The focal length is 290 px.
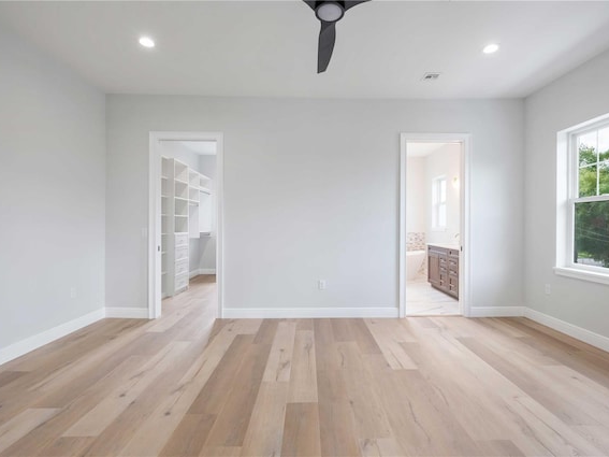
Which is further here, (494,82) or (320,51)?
(494,82)

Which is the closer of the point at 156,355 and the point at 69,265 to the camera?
the point at 156,355

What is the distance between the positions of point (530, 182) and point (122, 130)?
16.9ft

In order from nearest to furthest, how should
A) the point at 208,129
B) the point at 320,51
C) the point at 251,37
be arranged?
1. the point at 320,51
2. the point at 251,37
3. the point at 208,129

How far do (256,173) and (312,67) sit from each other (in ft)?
4.57

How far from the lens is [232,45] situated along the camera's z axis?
265 cm

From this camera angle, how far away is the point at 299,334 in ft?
10.3

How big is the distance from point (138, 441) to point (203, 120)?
330 cm

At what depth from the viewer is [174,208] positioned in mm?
5117

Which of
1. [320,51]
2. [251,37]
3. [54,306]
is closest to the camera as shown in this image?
[320,51]

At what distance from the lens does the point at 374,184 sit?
12.3ft

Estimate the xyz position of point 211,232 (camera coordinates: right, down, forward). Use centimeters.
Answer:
(-226, 11, 718)

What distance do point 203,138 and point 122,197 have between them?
1.26m

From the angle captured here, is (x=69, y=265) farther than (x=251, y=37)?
Yes

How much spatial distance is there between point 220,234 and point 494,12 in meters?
3.38

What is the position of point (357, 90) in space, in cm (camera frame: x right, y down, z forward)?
(63, -164, 348)

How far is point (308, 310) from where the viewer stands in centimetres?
371

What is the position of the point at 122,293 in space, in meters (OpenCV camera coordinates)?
(-2.29, 0.81, 3.75)

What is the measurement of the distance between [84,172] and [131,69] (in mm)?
1284

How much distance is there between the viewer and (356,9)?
2153 mm

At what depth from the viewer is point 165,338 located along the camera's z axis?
309cm

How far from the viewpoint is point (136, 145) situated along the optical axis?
12.2 ft

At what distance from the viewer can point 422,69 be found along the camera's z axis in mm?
2992
